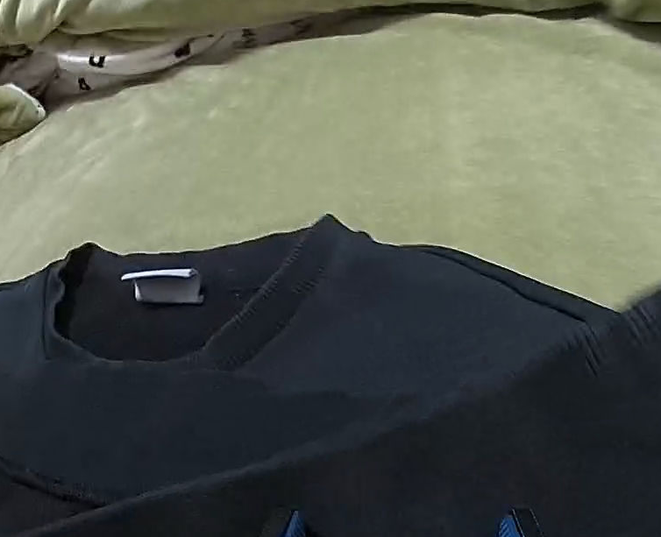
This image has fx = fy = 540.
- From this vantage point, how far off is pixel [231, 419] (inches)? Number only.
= 7
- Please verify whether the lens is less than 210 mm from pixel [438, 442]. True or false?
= true
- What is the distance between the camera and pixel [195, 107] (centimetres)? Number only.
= 45
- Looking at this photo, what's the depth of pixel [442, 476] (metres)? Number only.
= 0.13
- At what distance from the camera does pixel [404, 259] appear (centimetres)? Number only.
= 21
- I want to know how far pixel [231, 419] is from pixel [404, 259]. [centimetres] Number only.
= 9
